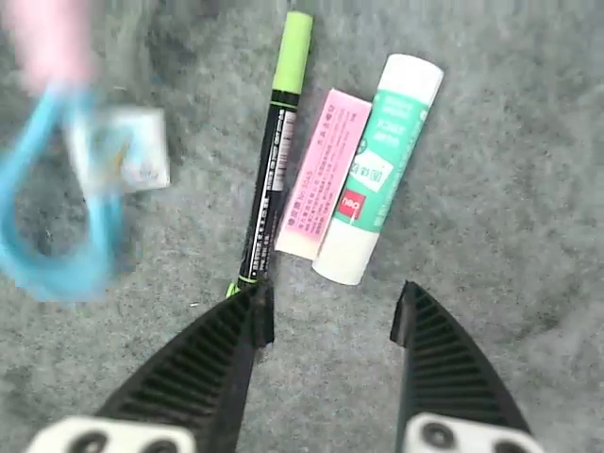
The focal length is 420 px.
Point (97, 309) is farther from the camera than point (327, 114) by 0.024 m.
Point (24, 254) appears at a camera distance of 0.164 m.
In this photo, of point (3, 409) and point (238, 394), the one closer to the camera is point (238, 394).
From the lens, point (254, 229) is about 0.159 m away.
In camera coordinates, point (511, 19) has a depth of 0.154 m.
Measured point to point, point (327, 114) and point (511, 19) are 0.076 m apart.
